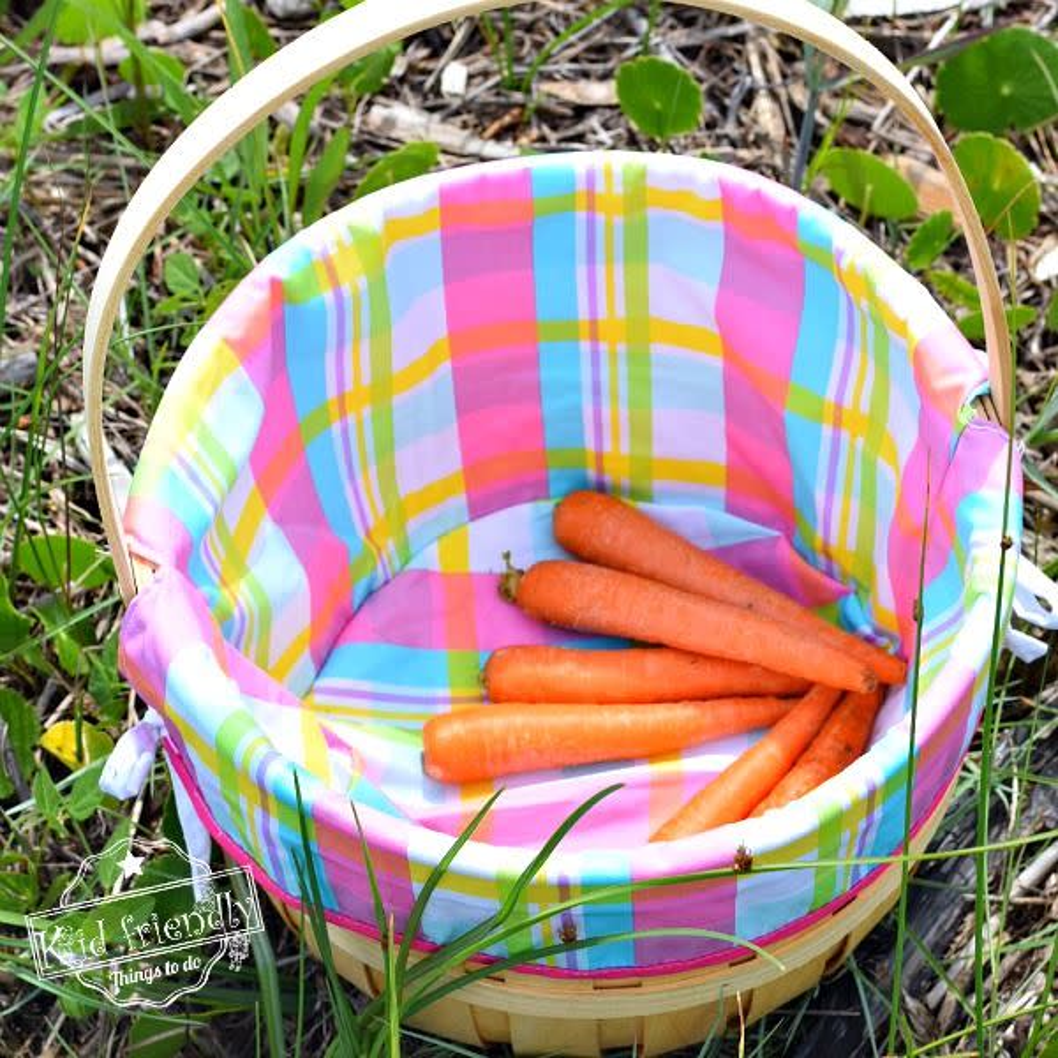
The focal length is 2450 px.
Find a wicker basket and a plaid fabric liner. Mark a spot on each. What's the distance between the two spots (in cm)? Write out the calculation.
Wicker basket: pixel (635, 997), depth ≈ 73.1 cm
Plaid fabric liner: pixel (468, 464), depth ≈ 92.1 cm
Difference across the image ≈ 17.3 cm
Depth difference = 92.1 - 73.1 = 19.0 cm
Distance = sqrt(difference across the image^2 + depth difference^2) = sqrt(17.3^2 + 19.0^2) = 25.7 cm
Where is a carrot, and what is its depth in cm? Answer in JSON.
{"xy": [674, 621], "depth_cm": 88.0}
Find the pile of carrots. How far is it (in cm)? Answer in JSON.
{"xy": [667, 679], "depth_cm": 87.6}
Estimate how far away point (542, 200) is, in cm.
86.2
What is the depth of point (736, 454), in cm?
91.1
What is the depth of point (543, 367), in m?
0.906
